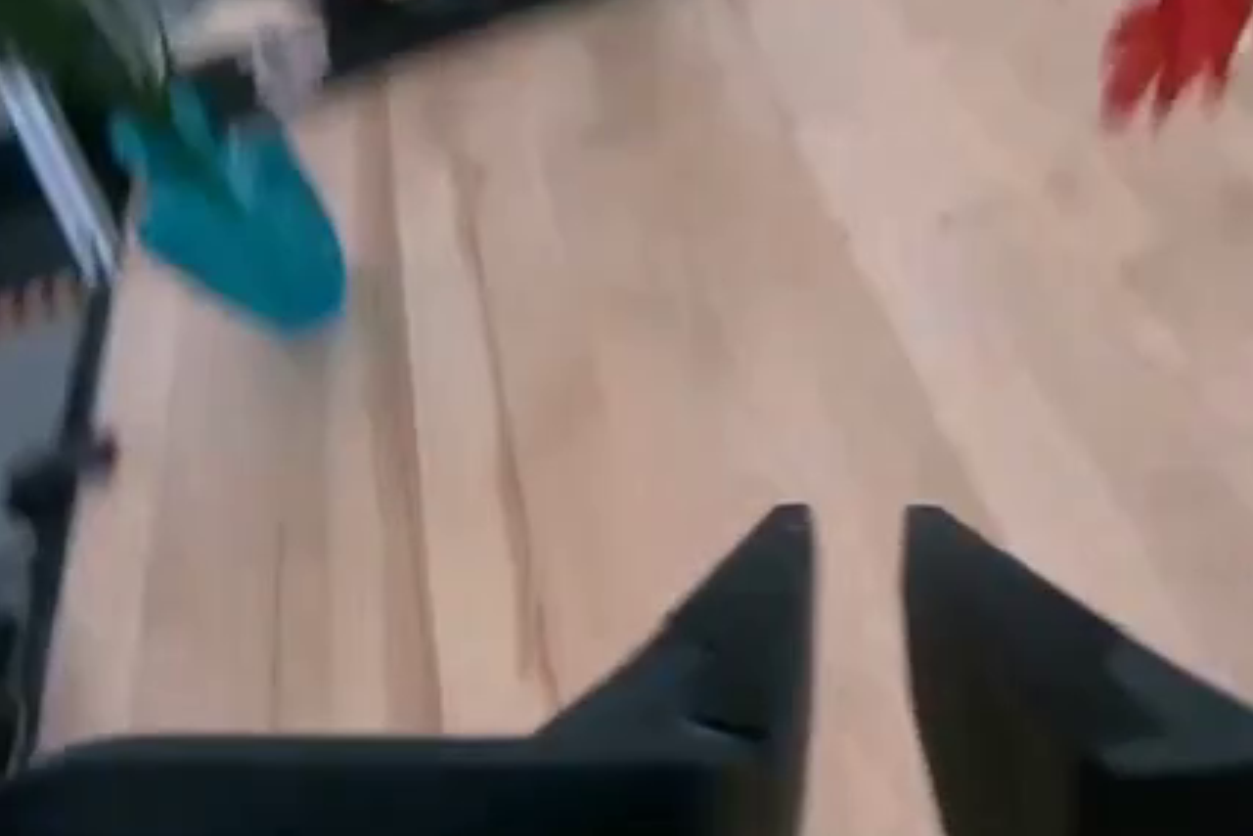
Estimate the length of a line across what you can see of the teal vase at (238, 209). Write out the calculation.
Physical span ≈ 8.1 cm
Endpoints: (155, 253), (305, 174)
Span in the image = √((305 - 155)² + (253 - 174)²) = 170 px
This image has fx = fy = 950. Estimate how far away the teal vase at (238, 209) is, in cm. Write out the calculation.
Distance from the camera = focal length × physical span / span in the image = 950 × 8.1 / 170 = 45.3 cm
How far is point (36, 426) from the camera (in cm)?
51.7
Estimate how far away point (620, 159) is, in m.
0.56
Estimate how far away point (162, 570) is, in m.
0.45
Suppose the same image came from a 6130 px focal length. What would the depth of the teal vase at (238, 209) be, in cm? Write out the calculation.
Distance from the camera = focal length × physical span / span in the image = 6130 × 8.1 / 170 = 292.1 cm
